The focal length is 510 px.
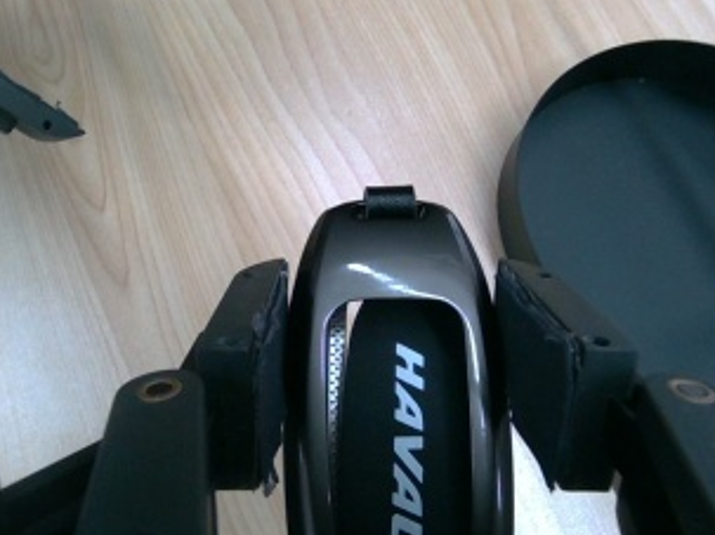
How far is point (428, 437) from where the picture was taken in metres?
0.085

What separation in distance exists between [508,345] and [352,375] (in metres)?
0.028

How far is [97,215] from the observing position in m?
0.242

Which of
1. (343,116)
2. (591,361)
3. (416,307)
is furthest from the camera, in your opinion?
(343,116)

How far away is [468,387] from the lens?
0.282ft

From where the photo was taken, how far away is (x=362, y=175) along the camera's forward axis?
250mm

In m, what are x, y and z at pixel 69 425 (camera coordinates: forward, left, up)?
(0.217, 0.124, -0.068)

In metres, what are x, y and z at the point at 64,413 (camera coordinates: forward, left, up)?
(0.218, 0.127, -0.063)

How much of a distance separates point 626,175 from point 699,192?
0.036 metres

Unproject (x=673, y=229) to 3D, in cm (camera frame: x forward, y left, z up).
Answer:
(24.7, -15.1, 1.8)

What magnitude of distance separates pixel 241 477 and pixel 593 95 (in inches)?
10.36

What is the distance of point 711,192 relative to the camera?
252 millimetres

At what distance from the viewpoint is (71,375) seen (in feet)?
0.730

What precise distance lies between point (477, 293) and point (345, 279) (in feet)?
0.078

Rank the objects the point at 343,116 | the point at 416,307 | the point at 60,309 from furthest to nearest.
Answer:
1. the point at 343,116
2. the point at 60,309
3. the point at 416,307

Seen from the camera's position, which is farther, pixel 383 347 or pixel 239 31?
pixel 239 31

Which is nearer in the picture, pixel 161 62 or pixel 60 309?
pixel 60 309

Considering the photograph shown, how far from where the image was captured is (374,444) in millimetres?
85

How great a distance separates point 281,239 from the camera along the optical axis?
24.1 cm

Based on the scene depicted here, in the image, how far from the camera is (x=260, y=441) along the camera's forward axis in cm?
7.4

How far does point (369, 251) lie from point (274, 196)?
6.31 inches

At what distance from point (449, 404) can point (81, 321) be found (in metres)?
0.200

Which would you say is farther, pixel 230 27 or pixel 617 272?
pixel 230 27
